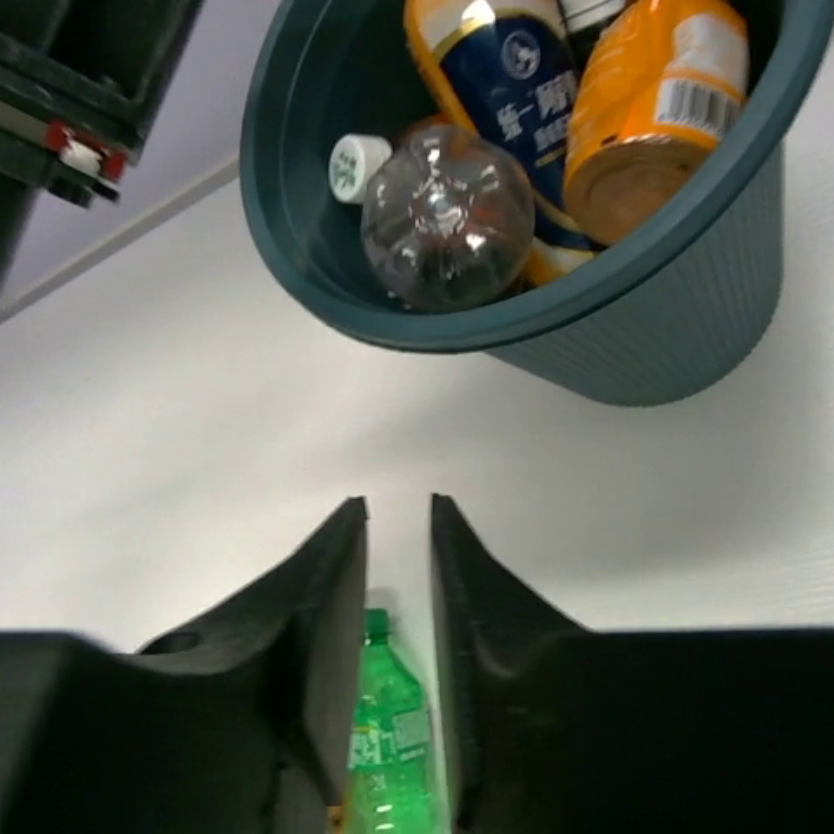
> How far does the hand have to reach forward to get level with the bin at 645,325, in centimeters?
About 11.7 cm.
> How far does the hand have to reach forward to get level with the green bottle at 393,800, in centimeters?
About 1.0 cm.
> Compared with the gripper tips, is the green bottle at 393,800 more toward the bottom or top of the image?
The green bottle at 393,800 is nearer the bottom of the image than the gripper tips.
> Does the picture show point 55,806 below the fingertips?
Yes.
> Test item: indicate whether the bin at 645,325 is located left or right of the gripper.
The bin at 645,325? right.
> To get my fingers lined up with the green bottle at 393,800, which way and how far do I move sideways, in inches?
Should be 0.5 in left.
